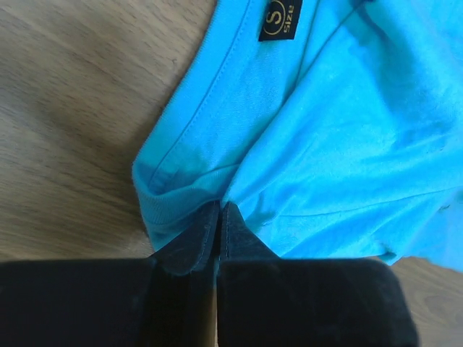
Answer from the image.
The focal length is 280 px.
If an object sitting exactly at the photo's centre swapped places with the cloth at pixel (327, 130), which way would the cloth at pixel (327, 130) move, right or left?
left
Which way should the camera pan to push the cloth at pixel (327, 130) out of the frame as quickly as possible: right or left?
left
